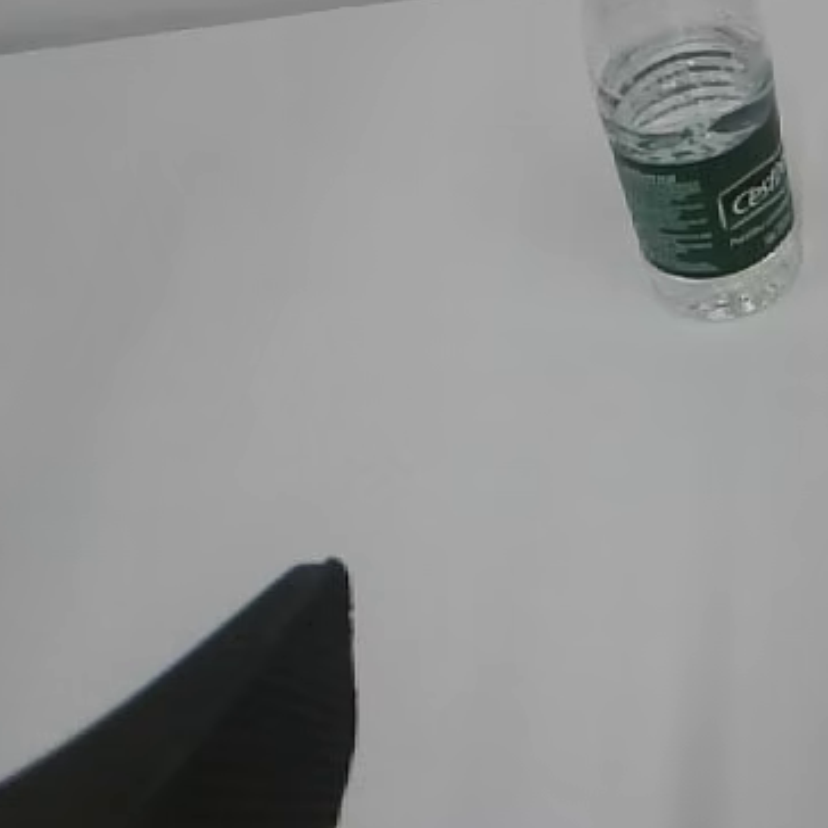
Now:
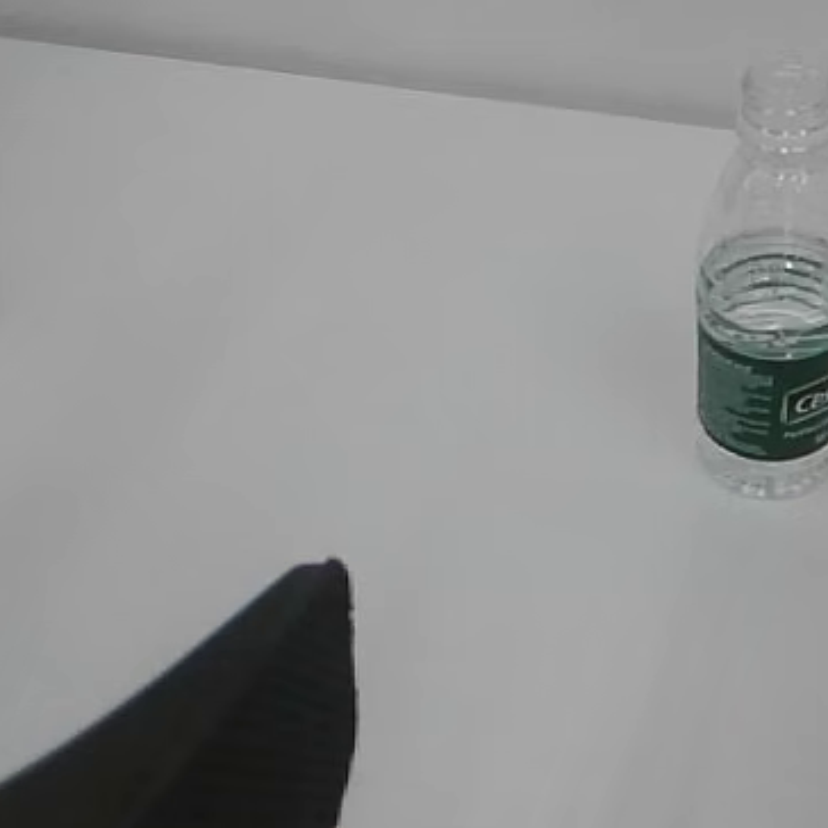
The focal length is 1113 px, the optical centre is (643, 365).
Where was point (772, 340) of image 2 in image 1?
[686, 139]
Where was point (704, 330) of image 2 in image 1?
[617, 151]
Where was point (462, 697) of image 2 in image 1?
[461, 583]
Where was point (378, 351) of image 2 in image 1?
[307, 271]
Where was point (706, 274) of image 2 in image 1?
[607, 92]
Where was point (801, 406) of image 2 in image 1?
[739, 206]
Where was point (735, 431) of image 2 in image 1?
[680, 251]
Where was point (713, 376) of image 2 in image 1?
[640, 198]
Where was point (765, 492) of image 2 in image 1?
[730, 312]
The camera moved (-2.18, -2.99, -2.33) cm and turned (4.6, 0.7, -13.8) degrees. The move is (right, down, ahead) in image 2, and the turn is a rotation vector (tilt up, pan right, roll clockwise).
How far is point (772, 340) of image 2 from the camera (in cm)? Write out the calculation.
Same point in image 1: (686, 139)
Lens distortion: small
With the camera's turn undone = (686, 139) rotated by (-4.6, -0.7, 13.8) degrees = (713, 245)
Parallax in y = 245 - 340 = -95 px
Pixels from centre = 245 - 365 = -120 px
Depth = (focal length * move down - pixels from centre * move ahead) / parallax = (1113 * (-2.99) - (-120) * (-2.33)) / (-95) = (-3327.87 - 279.6) / (-95) = -3607.47 / (-95) = 38.0 cm
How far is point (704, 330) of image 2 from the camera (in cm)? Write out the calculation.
Same point in image 1: (617, 151)
Lens distortion: small
With the camera's turn undone = (617, 151) rotated by (-4.6, -0.7, 13.8) degrees = (644, 240)
Parallax in y = 240 - 330 = -90 px
Pixels from centre = 240 - 365 = -125 px
Depth = (focal length * move down - pixels from centre * move ahead) / parallax = (1113 * (-2.99) - (-125) * (-2.33)) / (-90) = (-3327.87 - 291.25) / (-90) = -3619.12 / (-90) = 40.2 cm
